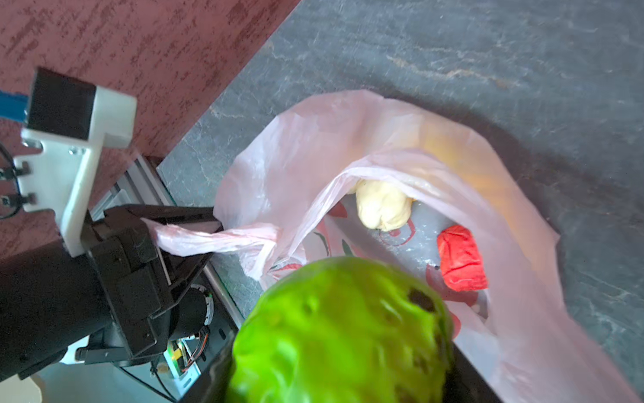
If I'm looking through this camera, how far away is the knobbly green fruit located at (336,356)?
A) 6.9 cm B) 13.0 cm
A

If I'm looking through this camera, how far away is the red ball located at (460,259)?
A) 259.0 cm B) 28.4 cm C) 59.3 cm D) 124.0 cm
B

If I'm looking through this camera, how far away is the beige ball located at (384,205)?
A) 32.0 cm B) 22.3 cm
A

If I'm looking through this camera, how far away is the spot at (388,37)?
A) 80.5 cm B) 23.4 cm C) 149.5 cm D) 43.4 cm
D

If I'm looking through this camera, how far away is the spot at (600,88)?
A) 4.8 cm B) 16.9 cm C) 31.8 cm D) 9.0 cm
C

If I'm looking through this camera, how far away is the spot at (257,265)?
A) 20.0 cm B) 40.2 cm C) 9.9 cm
A

